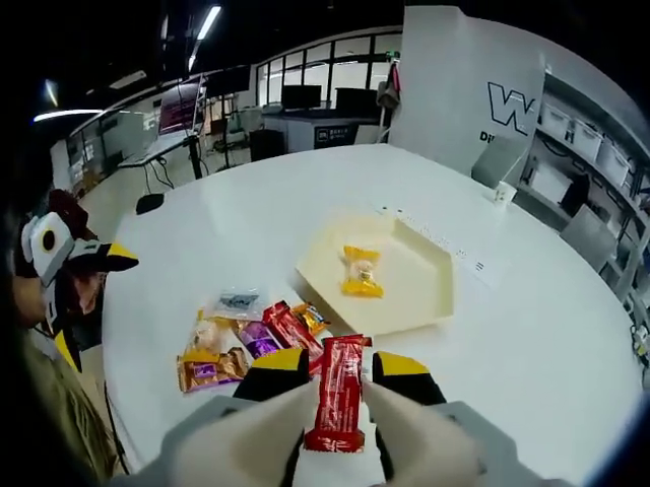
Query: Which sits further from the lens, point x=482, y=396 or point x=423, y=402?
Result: point x=482, y=396
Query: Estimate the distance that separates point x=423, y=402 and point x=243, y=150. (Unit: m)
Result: about 4.15 meters
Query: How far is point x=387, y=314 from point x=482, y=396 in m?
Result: about 0.16 meters
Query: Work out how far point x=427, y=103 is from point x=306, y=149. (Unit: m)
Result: about 1.50 meters
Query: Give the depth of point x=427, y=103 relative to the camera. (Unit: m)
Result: about 1.84 meters
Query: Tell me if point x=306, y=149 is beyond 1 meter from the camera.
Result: yes
